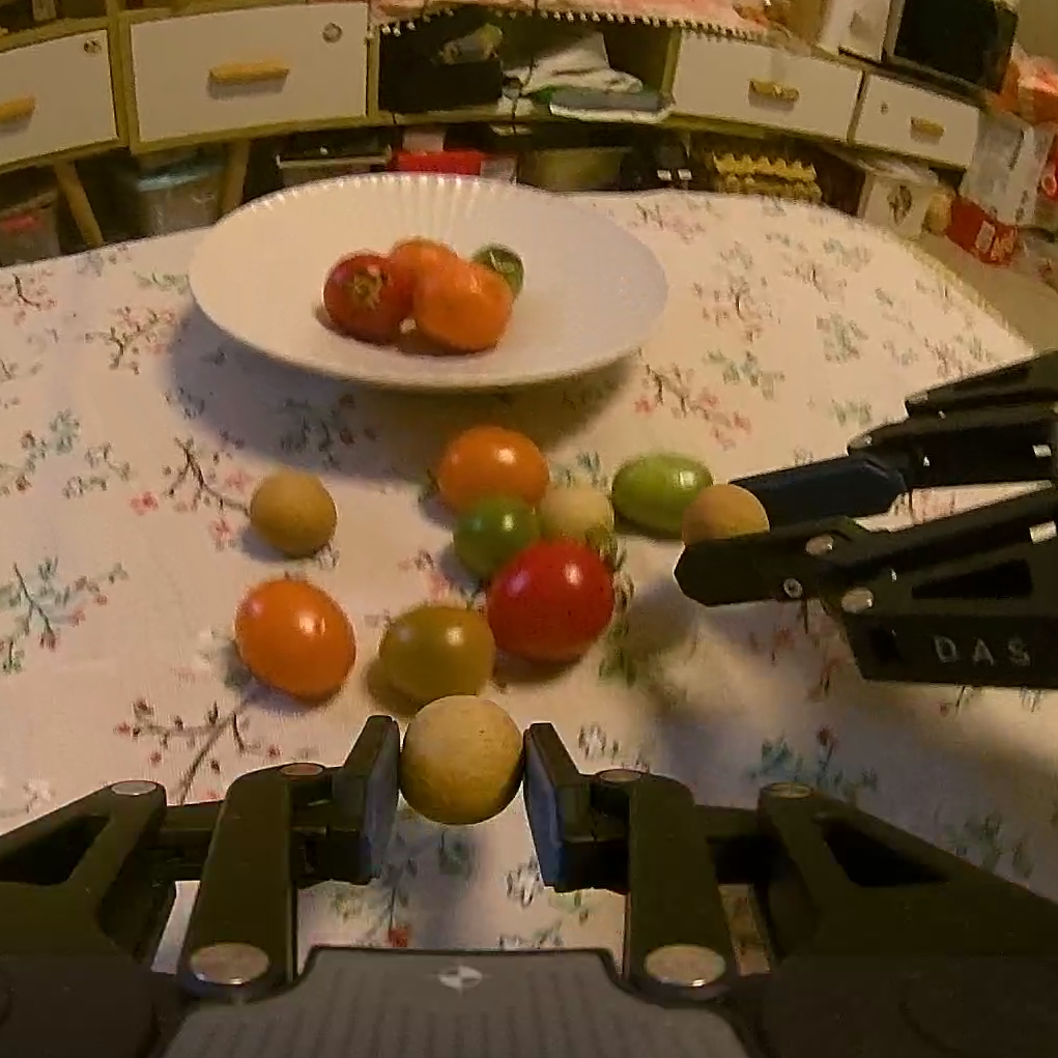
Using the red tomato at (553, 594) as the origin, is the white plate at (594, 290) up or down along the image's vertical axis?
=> up
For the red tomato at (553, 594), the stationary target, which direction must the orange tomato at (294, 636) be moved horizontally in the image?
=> right
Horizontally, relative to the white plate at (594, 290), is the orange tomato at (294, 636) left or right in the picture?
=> left
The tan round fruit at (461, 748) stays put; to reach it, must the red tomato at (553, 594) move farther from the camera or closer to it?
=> closer
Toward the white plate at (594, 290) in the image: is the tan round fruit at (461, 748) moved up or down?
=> up
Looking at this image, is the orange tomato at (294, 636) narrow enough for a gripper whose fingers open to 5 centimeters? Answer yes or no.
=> Yes
